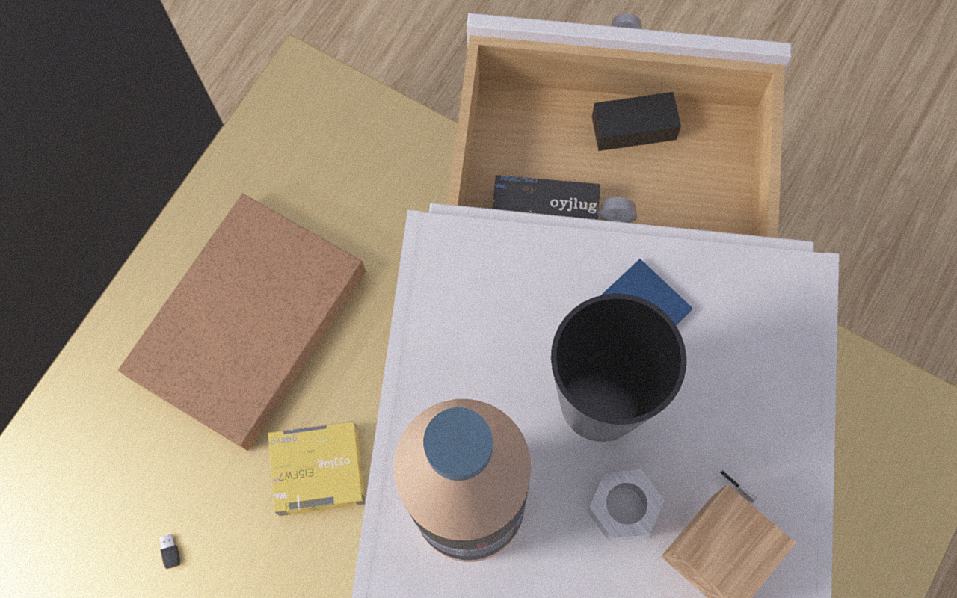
The estimated depth of the cup at (616, 365) from the camera is 0.711 m.
Weighing the block at (635, 121) against the box at (315, 469) for camera distance, the nearer is the block.
Measured from the camera, pixel (300, 341) is 1.155 m away.
Pixel (181, 228) lies at roughly 1.232 m from the camera.
Looking at pixel (331, 407) and pixel (827, 75), the camera sits closer to pixel (331, 407).
The distance separating pixel (827, 75) and the block at (635, 121) is roughly 1.526 m.
Of the pair pixel (214, 284) and pixel (179, 170), the one farther out is pixel (179, 170).
